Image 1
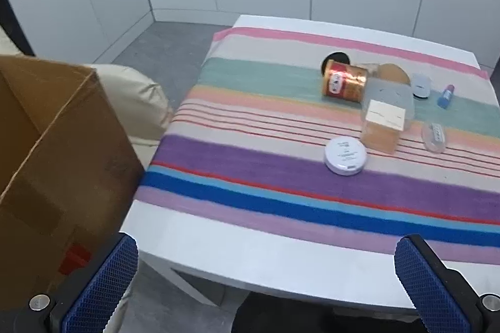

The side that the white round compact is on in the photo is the right.
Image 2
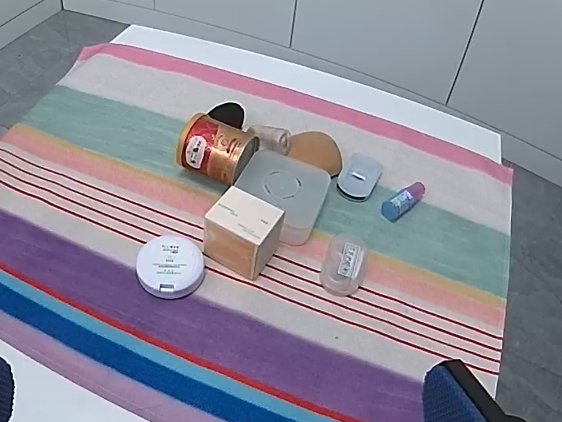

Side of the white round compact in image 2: left.
